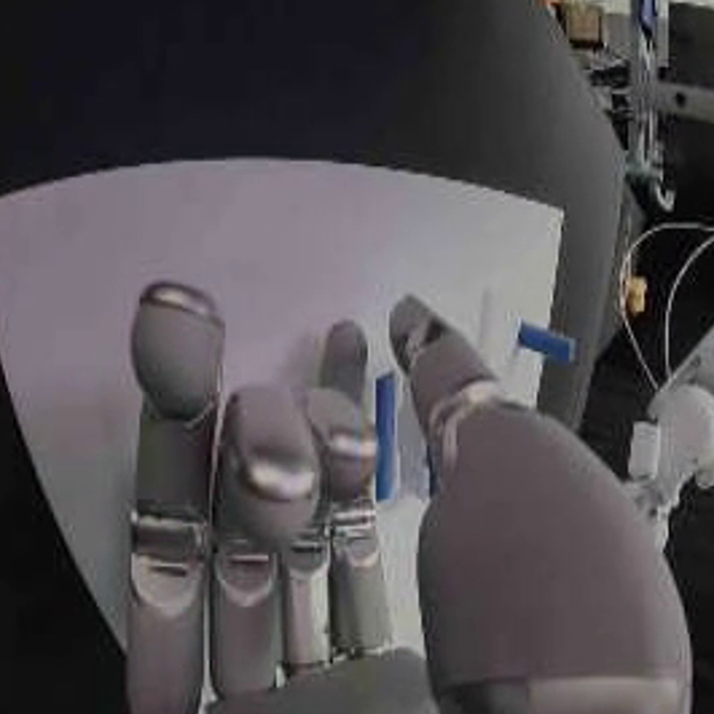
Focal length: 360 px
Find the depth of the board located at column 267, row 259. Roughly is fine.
The camera is 5 inches from the board located at column 267, row 259.
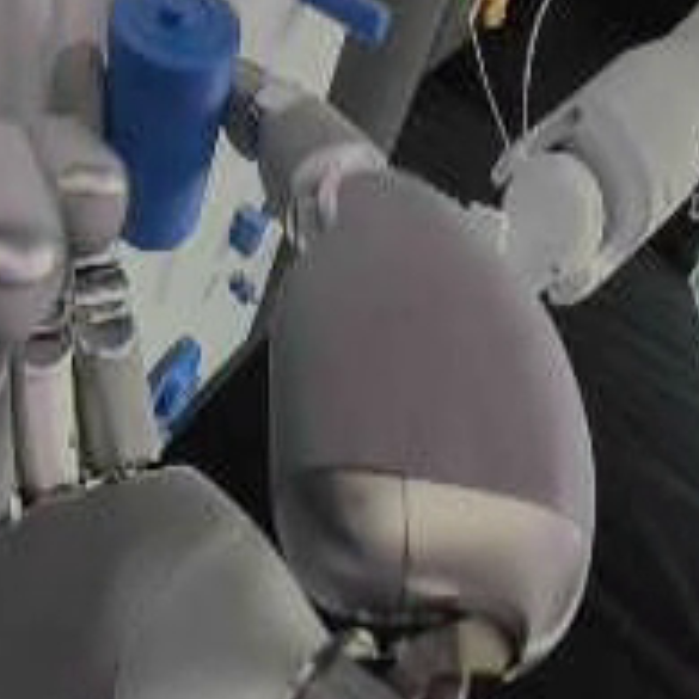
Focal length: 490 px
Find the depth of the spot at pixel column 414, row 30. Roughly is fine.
The camera is 20 inches from the spot at pixel column 414, row 30.
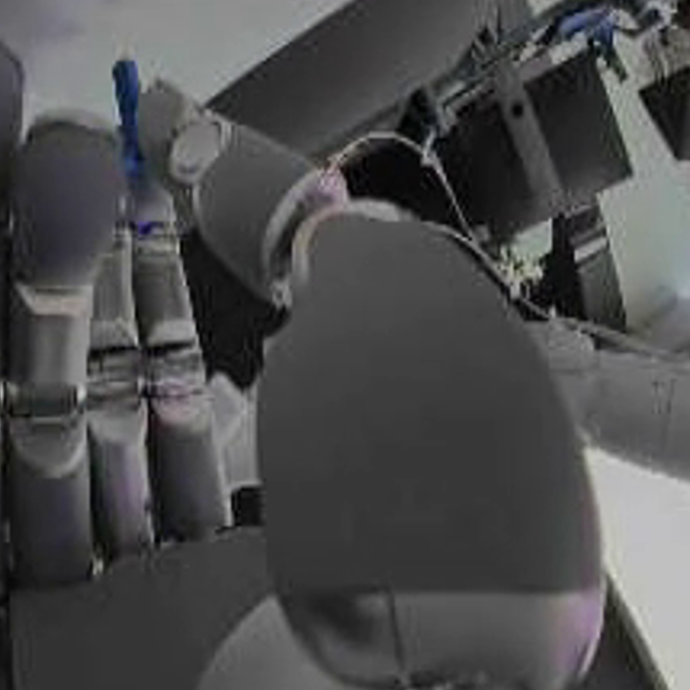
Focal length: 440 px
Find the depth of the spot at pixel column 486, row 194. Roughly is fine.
The camera is 48 inches from the spot at pixel column 486, row 194.
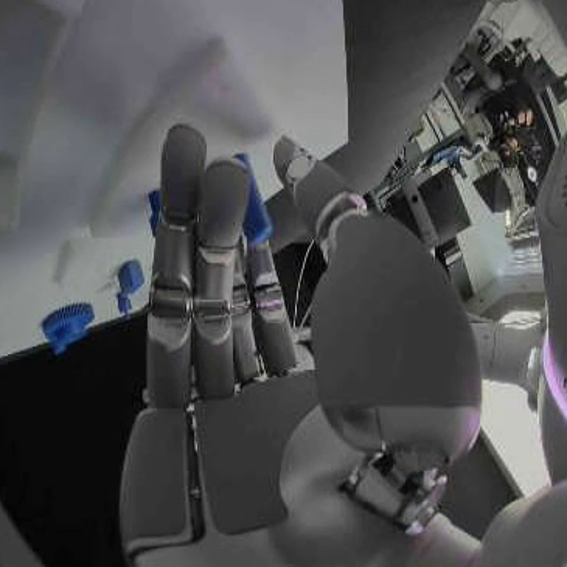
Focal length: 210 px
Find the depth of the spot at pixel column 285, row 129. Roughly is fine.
The camera is 5 inches from the spot at pixel column 285, row 129.
